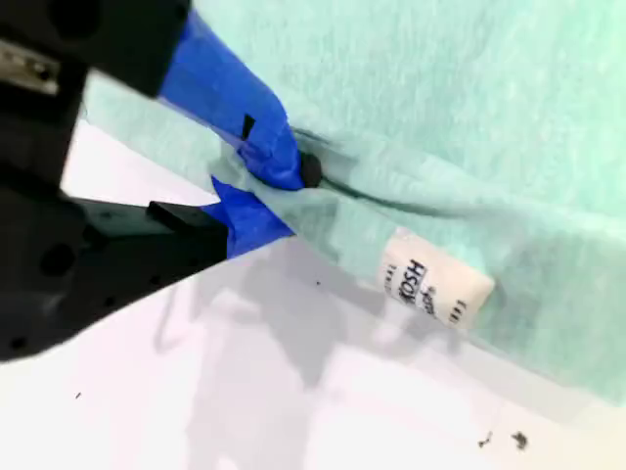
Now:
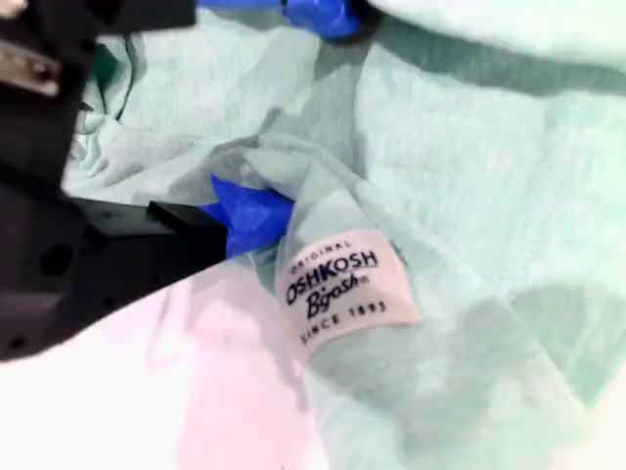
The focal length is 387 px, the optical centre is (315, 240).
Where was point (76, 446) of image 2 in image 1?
[86, 364]
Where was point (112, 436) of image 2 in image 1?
[128, 345]
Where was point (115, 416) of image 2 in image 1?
[134, 324]
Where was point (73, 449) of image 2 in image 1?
[82, 367]
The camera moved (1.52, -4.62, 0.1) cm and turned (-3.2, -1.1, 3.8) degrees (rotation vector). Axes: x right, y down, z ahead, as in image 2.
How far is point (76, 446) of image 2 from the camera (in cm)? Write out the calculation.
Same point in image 1: (86, 364)
Lens distortion: small
With the camera's turn undone = (86, 364) rotated by (3.2, 1.1, -3.8) degrees = (107, 354)
Disparity in y = 354 - 446 = -92 px
Pixels from centre = 354 - 240 = 114 px
Depth = (focal length * move down - pixels from centre * move ahead) / disparity = (387 * (-4.62) - 114 * 0.1) / (-92) = (-1787.94 - 11.4) / (-92) = -1799.34 / (-92) = 19.6 cm
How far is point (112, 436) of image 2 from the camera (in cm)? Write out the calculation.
Same point in image 1: (128, 345)
Lens distortion: small
With the camera's turn undone = (128, 345) rotated by (3.2, 1.1, -3.8) degrees = (146, 333)
Disparity in y = 333 - 436 = -103 px
Pixels from centre = 333 - 240 = 93 px
Depth = (focal length * move down - pixels from centre * move ahead) / disparity = (387 * (-4.62) - 93 * 0.1) / (-103) = (-1787.94 - 9.3) / (-103) = -1797.24 / (-103) = 17.4 cm
